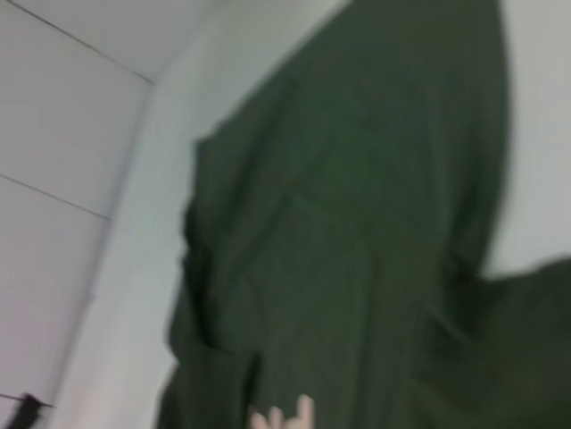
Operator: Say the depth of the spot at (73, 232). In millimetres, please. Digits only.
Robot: 1090
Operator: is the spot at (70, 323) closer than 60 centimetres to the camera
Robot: No
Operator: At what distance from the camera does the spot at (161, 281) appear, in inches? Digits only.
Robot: 30.3
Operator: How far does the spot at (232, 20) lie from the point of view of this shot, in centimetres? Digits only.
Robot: 102.4
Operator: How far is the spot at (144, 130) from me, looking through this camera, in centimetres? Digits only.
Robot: 123.7
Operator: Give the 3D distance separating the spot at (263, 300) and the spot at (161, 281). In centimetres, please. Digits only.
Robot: 29.3
